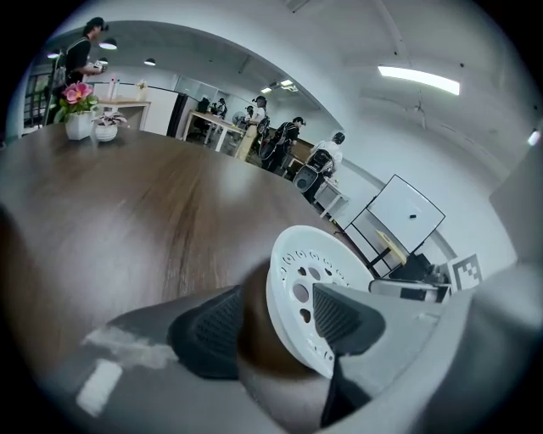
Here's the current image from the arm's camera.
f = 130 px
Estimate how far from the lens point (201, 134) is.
~3.033 m
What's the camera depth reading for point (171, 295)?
~0.081 m
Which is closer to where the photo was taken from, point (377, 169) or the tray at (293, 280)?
The tray at (293, 280)
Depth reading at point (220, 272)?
~0.123 m
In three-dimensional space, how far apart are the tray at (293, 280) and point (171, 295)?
~0.122 m
